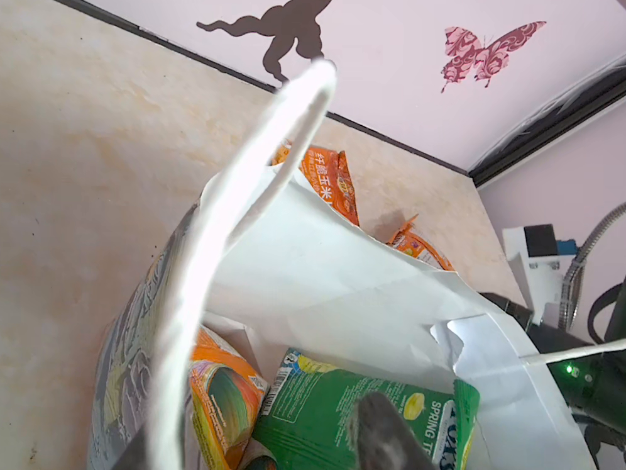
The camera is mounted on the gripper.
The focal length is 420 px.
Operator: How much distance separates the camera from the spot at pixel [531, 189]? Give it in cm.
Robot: Approximately 95.1 cm
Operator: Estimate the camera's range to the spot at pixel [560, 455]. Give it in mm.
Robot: Approximately 232 mm
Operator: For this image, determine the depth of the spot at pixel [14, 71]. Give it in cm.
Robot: Approximately 38.7 cm
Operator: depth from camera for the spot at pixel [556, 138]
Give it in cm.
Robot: Approximately 91.7 cm
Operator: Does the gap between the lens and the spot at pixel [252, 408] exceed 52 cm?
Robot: No
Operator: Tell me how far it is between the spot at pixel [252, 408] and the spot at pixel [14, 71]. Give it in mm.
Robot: Approximately 384 mm
